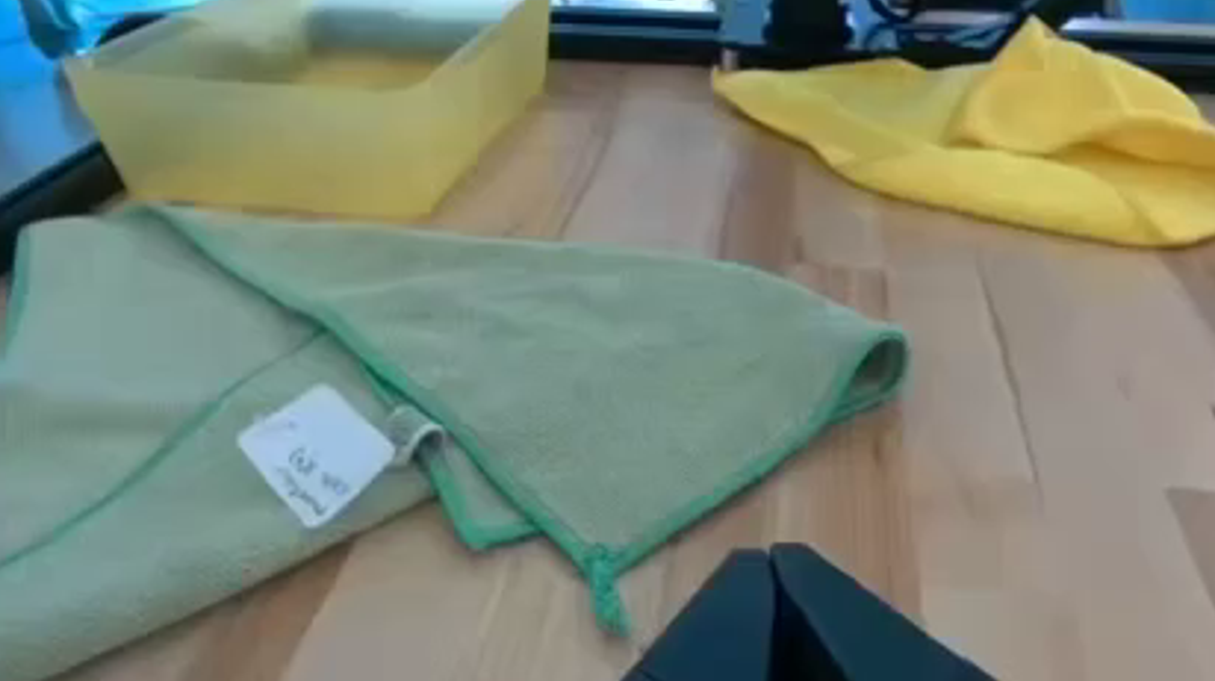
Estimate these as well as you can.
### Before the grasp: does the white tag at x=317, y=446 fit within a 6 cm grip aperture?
yes

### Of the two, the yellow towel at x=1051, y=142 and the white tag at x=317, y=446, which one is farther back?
the yellow towel

